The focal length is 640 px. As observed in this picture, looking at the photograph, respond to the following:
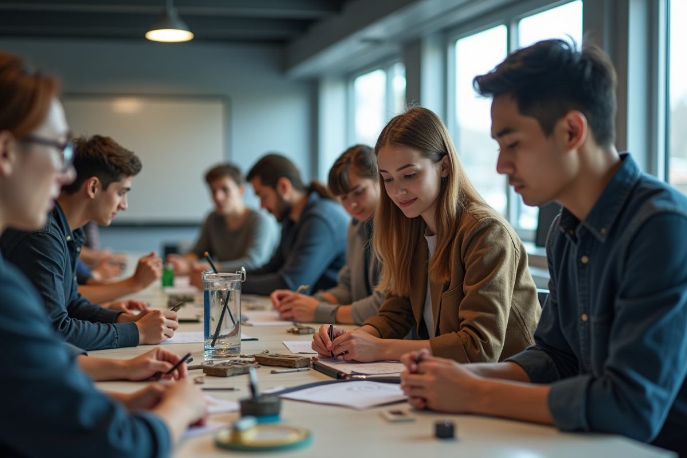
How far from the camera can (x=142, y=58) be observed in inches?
271

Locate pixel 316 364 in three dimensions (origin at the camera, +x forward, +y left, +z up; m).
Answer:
(1.59, 0.07, -0.33)

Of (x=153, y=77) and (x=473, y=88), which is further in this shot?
(x=153, y=77)

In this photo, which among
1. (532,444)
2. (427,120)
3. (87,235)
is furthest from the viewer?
(87,235)

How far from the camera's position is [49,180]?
100cm

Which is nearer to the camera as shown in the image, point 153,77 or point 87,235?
point 87,235

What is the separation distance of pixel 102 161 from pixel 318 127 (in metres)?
5.26

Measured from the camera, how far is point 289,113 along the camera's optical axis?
734cm

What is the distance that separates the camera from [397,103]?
5855 mm

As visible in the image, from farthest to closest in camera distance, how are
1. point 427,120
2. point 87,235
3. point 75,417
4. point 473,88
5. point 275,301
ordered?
point 87,235
point 275,301
point 427,120
point 473,88
point 75,417

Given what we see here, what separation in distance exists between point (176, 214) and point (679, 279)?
648 centimetres

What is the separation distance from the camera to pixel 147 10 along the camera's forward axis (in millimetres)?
5645

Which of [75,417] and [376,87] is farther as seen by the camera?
[376,87]

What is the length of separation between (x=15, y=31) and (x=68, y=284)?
5.43m

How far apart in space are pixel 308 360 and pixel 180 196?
579 centimetres

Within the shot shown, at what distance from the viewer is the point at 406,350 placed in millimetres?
1664

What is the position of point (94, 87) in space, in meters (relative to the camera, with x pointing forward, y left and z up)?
(6.80, 2.64, 1.49)

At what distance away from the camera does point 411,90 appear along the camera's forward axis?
5.03 meters

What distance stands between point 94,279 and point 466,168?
278 centimetres

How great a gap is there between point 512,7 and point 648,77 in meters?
1.34

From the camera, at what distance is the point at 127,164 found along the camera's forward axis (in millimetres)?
2180

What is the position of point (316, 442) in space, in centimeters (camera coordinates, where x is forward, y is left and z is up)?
(104, 4, -34)

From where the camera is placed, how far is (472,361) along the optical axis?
1.59 metres
